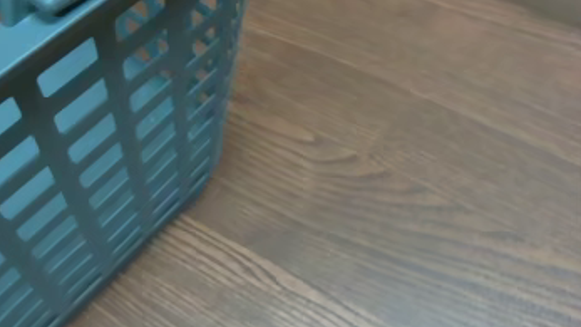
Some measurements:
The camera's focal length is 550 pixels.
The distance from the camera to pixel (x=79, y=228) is 268 millimetres.
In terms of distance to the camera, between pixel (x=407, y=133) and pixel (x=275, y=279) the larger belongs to pixel (x=407, y=133).
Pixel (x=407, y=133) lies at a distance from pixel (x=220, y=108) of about 208 millimetres.
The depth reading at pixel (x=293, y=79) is 511 millimetres.
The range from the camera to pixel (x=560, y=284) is 421 millimetres.
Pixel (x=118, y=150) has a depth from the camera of 259 millimetres.
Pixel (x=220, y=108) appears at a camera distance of 339 millimetres.
